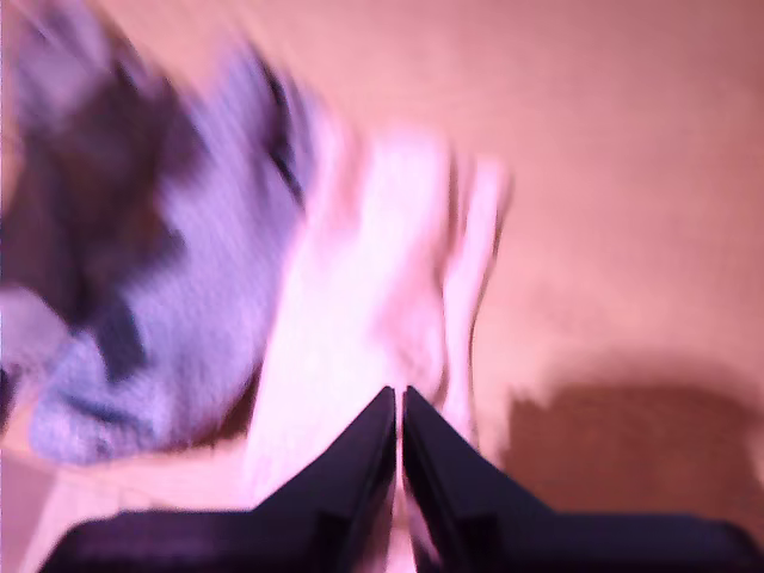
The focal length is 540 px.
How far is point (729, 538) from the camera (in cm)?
5.4
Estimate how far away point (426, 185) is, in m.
0.257
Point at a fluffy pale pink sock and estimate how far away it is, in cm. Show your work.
Location: (396, 245)
Edges: (279, 307), (469, 345)
Size in the image = √((469 − 279)² + (345 − 307)²) = 194 px
Real size ≈ 9.7 cm
Distance = focal length × real size / size in the image = 540 × 9.7 / 194 = 27.0 cm
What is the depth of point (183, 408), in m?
0.241
